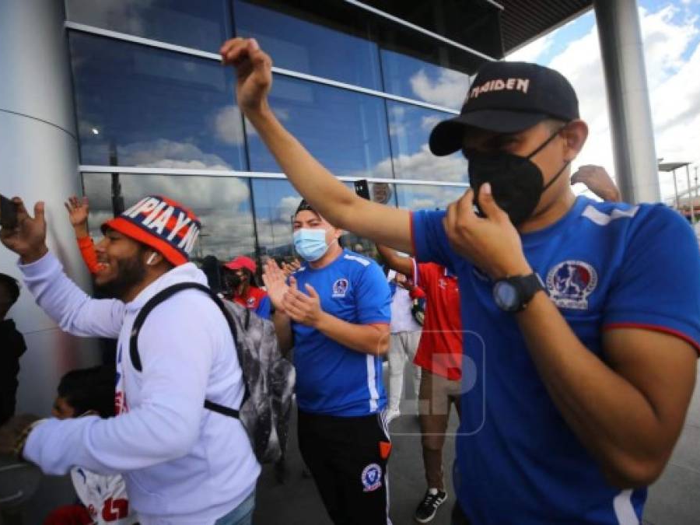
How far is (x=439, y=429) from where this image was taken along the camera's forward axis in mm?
2552

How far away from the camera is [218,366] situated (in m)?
1.57

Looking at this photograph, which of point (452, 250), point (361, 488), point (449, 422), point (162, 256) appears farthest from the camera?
point (449, 422)

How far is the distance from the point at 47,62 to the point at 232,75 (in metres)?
2.81

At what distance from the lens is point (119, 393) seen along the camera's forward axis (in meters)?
1.72

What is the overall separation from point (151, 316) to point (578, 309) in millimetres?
1397

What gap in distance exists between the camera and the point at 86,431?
1254 millimetres

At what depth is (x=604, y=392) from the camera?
76cm

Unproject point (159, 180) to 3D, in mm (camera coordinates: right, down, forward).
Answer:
(-2384, -1025, 4878)

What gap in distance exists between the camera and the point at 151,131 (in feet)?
16.0

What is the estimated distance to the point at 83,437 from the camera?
1238mm

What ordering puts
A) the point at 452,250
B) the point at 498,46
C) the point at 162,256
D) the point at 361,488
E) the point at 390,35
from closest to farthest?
the point at 452,250, the point at 162,256, the point at 361,488, the point at 390,35, the point at 498,46

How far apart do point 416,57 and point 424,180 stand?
260 cm

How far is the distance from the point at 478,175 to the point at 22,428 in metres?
1.70

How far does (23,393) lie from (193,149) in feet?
11.3

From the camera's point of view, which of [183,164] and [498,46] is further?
[498,46]

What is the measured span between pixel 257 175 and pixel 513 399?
519 centimetres

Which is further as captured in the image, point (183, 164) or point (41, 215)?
point (183, 164)

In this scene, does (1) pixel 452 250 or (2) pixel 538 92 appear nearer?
(2) pixel 538 92

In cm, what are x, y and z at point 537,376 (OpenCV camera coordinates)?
(50, 30, 101)

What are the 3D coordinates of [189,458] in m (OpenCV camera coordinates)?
(-0.62, 0.76, 1.51)

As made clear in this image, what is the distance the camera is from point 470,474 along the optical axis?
3.90ft

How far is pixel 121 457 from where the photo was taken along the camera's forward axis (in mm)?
1224
